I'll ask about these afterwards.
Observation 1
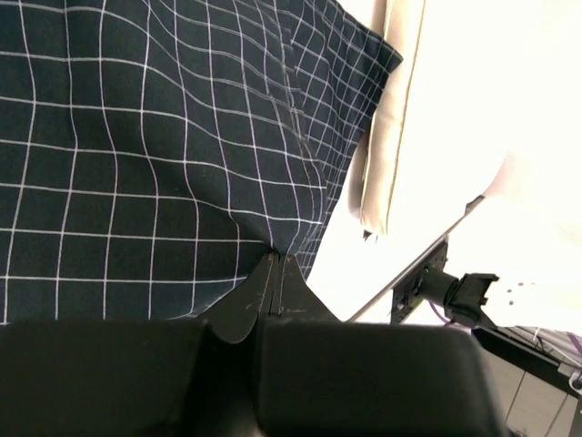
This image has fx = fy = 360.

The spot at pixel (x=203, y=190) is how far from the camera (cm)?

about 19.9 centimetres

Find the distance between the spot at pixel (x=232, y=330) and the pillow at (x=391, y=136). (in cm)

about 36.5 centimetres

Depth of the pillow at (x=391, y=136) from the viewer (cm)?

about 39.4 centimetres

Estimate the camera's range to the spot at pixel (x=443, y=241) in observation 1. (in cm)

about 71.3 centimetres

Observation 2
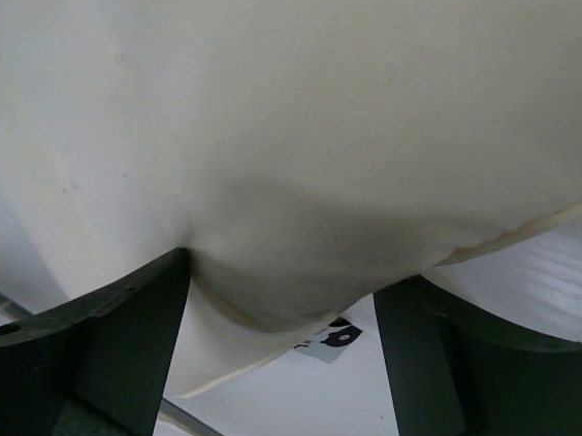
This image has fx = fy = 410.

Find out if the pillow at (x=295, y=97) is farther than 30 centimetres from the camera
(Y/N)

N

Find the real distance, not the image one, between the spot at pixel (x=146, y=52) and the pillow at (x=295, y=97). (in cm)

about 6.1 centimetres

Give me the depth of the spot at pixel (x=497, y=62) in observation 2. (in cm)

about 10.6 centimetres

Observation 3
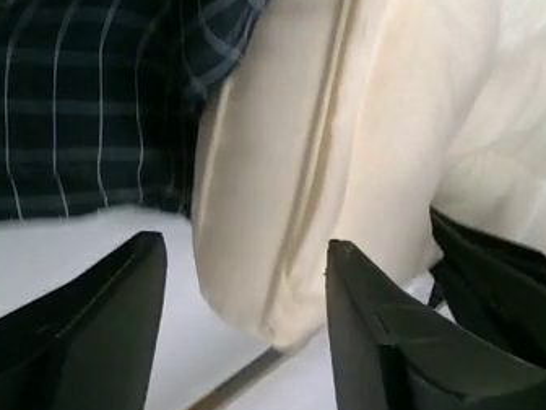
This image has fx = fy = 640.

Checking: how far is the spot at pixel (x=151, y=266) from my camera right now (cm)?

about 13.9 centimetres

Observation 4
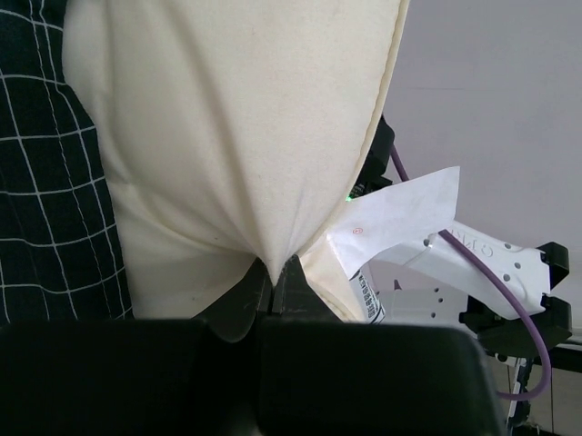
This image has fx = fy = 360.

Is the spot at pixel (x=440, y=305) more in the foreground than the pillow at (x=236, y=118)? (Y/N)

N

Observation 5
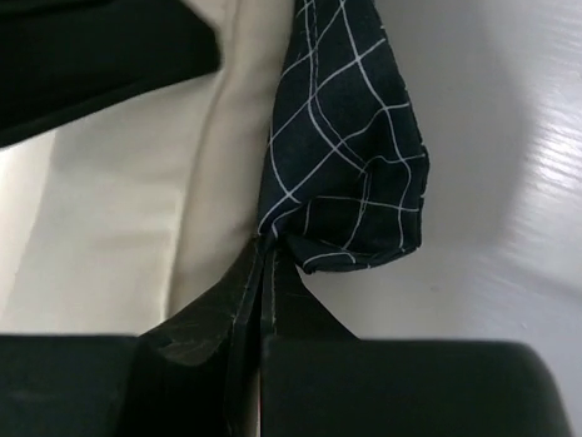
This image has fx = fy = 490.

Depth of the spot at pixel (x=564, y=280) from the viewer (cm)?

about 17.3 centimetres

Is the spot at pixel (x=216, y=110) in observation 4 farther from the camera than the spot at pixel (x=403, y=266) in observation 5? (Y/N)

N

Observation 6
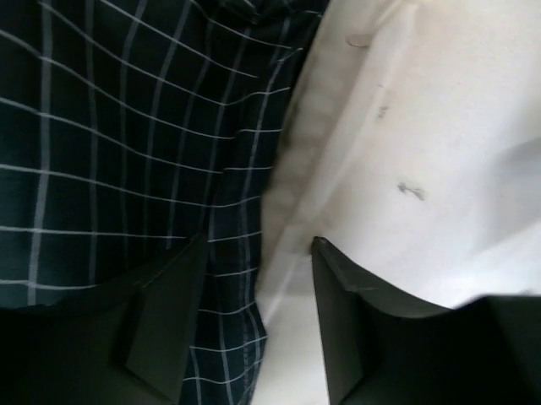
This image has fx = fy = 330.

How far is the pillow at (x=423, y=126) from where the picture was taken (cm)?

about 13.8 centimetres

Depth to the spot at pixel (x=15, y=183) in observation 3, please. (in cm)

about 22.4 centimetres

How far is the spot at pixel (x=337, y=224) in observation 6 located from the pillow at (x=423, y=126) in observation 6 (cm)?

about 5.5 centimetres

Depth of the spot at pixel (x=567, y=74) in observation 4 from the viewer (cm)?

about 55.5 centimetres

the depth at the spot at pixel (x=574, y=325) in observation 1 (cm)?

about 45.8 centimetres

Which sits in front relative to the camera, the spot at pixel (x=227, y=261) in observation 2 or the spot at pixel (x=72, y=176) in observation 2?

the spot at pixel (x=227, y=261) in observation 2

